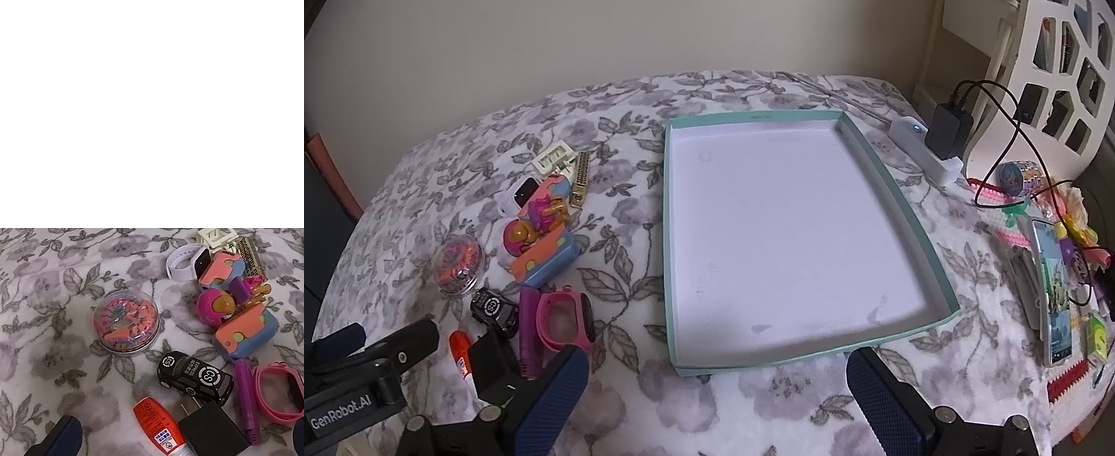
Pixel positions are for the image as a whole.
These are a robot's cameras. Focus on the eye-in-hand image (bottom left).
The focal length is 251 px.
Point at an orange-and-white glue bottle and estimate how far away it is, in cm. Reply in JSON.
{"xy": [163, 435], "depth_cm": 20.0}
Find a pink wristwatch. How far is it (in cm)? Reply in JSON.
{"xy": [283, 395], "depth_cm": 23.4}
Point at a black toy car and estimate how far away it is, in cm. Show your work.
Pixel: (198, 378)
Opposite edges: (159, 364), (232, 392)
Span in the image = √((232 − 159)² + (392 − 364)²) = 78 px
Physical span ≈ 7.3 cm
Distance from the camera = focal length × physical span ÷ span in the image = 251 × 7.3 ÷ 78 = 23.5 cm
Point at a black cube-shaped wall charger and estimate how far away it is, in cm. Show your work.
Pixel: (213, 439)
Opposite edges: (188, 442), (228, 415)
Span in the image = √((228 − 188)² + (442 − 415)²) = 48 px
Physical span ≈ 3.9 cm
Distance from the camera = focal length × physical span ÷ span in the image = 251 × 3.9 ÷ 48 = 20.4 cm
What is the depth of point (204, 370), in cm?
22.1
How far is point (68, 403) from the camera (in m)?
0.233
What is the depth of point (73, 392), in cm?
23.9
